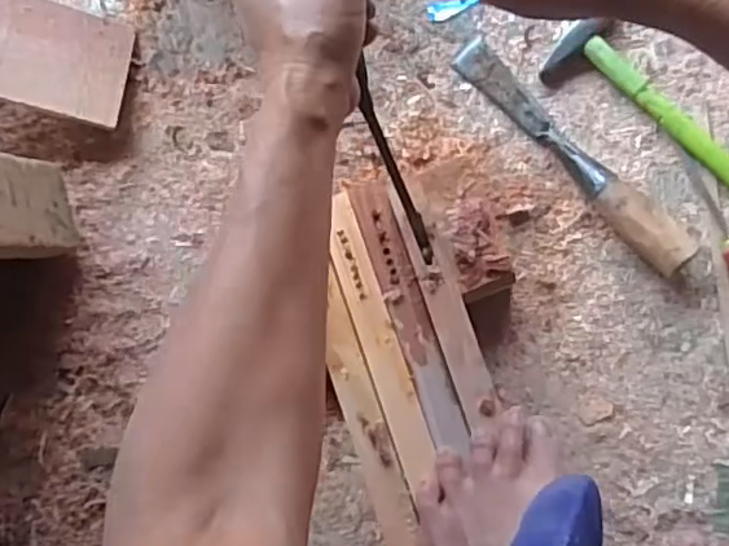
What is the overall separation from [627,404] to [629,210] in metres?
0.172

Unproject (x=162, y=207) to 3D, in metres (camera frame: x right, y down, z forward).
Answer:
(-0.191, -0.062, 0.705)

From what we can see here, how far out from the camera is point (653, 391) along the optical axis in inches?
25.64

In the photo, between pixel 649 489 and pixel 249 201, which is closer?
pixel 249 201

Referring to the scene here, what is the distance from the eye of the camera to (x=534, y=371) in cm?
66.2

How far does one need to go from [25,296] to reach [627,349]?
1.834 feet

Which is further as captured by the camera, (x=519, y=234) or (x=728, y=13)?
(x=519, y=234)

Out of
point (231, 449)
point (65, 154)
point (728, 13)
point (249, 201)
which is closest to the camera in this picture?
point (728, 13)

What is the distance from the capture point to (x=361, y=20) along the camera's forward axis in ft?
1.309

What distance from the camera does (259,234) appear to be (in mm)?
358

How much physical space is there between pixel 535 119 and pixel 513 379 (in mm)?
238

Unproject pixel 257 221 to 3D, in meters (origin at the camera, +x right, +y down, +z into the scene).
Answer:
(-0.052, -0.025, 0.360)

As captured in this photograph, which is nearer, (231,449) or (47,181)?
(231,449)

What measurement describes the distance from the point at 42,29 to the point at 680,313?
633 mm

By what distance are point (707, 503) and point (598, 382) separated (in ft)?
0.446

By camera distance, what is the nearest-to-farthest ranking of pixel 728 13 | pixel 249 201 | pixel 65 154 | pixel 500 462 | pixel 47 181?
pixel 728 13 → pixel 249 201 → pixel 500 462 → pixel 47 181 → pixel 65 154

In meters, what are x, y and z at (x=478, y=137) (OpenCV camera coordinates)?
(0.107, -0.127, 0.685)

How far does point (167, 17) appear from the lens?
724 millimetres

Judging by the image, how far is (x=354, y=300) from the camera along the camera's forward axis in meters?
0.556

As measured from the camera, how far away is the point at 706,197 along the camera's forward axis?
0.649 m

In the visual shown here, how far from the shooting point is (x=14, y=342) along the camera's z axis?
0.699 metres

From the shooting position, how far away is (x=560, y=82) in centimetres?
67.8

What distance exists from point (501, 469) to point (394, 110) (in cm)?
34.8
